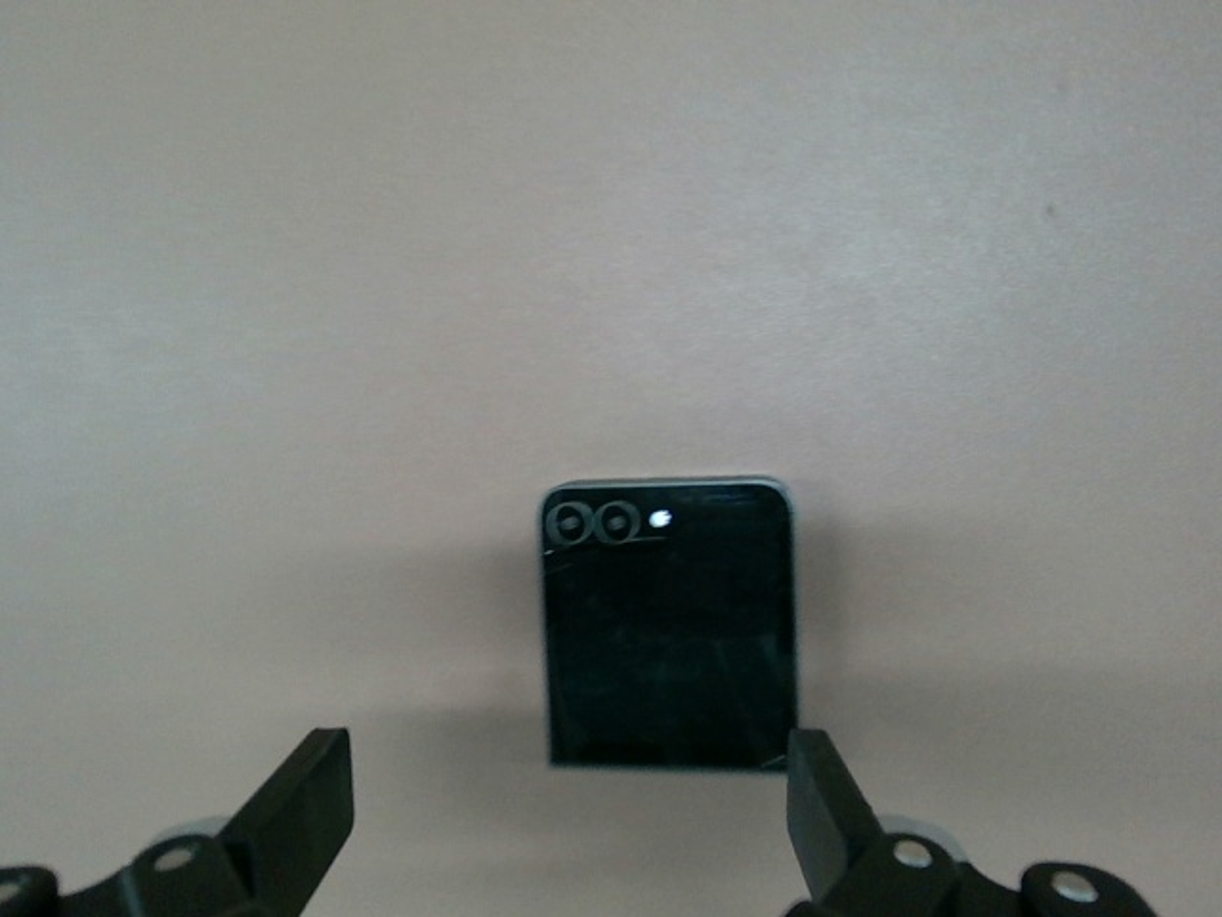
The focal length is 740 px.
Am I right that the black phone is wider than 120 millimetres? (Y/N)
Answer: N
Estimate the distance from the camera to the black phone. Use a full sentence.
Answer: The camera sees the black phone at a depth of 203 millimetres.
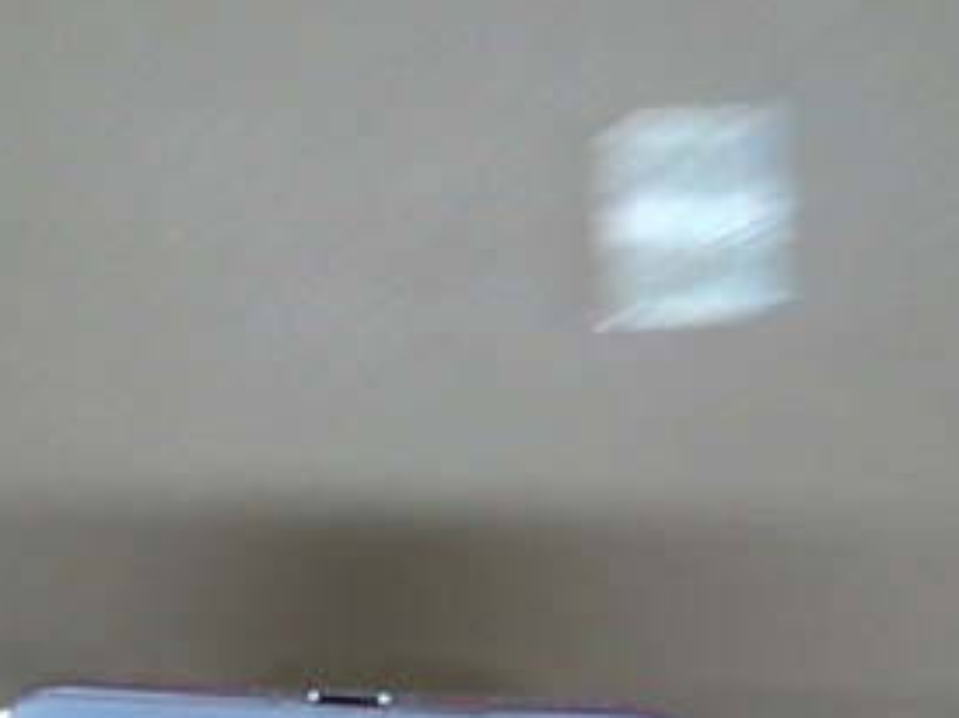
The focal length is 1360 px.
Am I right that the small pale scrap is wider than 10 millimetres? (Y/N)
Answer: Y
Estimate the distance from the camera to the small pale scrap. Use a full sentence.
Answer: The camera sees the small pale scrap at a depth of 204 millimetres.
